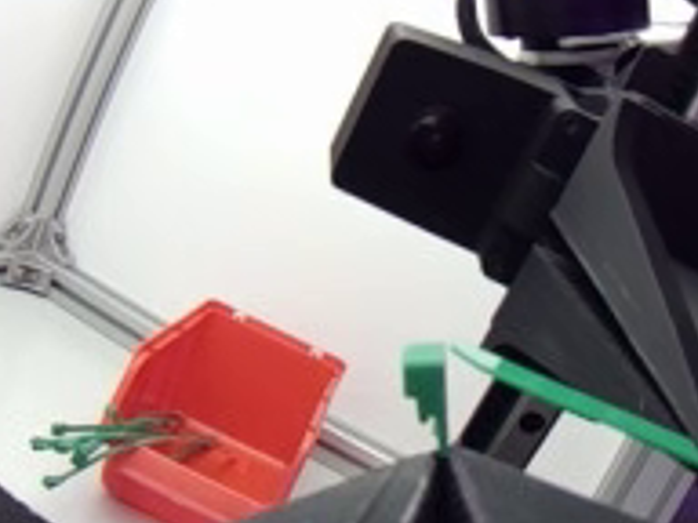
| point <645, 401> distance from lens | 13cm |
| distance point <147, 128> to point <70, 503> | 48cm |
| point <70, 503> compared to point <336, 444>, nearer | point <70, 503> |
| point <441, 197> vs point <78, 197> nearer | point <441, 197> |
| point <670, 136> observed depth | 16cm |
